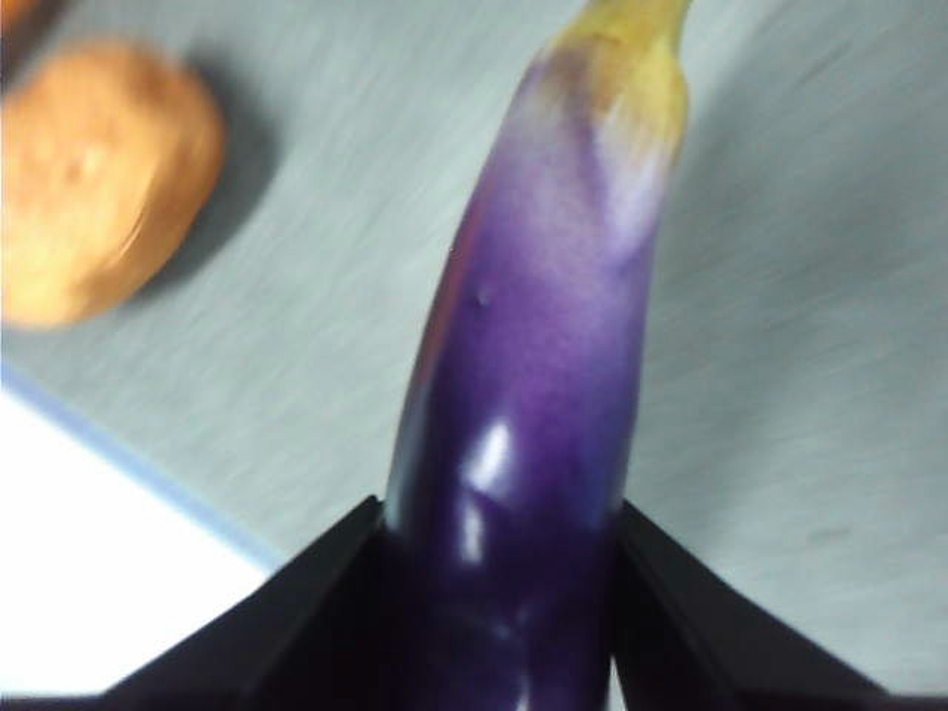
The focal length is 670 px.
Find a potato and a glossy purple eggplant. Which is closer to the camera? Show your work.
Potato: at (105, 177), depth ≈ 19.7 cm
Glossy purple eggplant: at (548, 371), depth ≈ 8.4 cm
Compare the depths: 8.4 < 19.7
Answer: glossy purple eggplant
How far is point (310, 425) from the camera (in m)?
0.25
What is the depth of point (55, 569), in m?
0.26
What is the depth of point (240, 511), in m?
0.25
